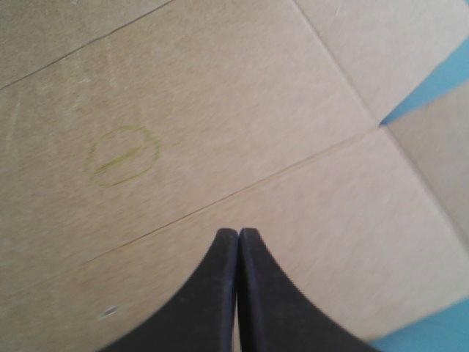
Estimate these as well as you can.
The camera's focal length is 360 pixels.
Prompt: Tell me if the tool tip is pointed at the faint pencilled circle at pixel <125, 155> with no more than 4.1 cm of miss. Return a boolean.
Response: false

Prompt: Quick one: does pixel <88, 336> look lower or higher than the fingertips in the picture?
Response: lower

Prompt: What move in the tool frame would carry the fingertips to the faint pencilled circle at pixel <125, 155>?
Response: 9.0 cm left, 2.9 cm down, 17.5 cm forward

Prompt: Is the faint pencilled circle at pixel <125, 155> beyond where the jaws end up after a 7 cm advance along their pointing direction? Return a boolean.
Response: true

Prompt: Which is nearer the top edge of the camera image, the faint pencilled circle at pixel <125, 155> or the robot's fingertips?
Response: the faint pencilled circle at pixel <125, 155>

